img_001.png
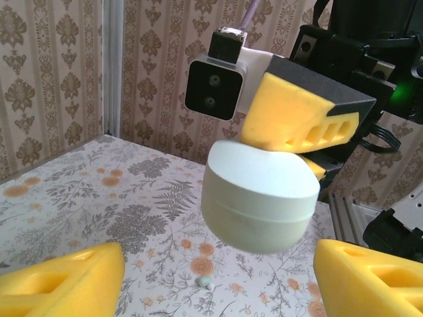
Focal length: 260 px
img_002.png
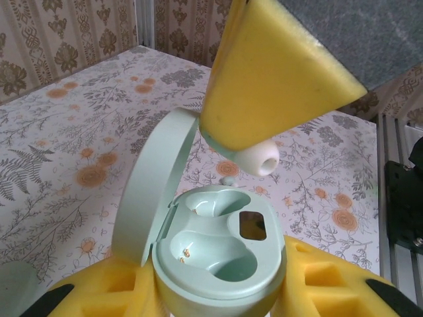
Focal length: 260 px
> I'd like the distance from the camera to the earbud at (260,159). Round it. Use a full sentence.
The camera sees the earbud at (260,159) at a depth of 7 cm.
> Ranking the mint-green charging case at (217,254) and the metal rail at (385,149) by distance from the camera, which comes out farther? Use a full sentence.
Of the pair the mint-green charging case at (217,254) and the metal rail at (385,149), the one farther out is the metal rail.
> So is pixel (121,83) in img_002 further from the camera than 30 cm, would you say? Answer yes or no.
yes
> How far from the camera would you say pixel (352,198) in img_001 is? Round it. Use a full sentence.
The photo places pixel (352,198) in img_001 at a depth of 74 cm.
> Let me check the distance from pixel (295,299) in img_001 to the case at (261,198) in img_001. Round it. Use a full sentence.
Measured in 3D, the distance from pixel (295,299) in img_001 to the case at (261,198) in img_001 is 42 cm.
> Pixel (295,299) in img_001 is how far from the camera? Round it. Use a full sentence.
From where the picture was taken, pixel (295,299) in img_001 is about 42 cm away.
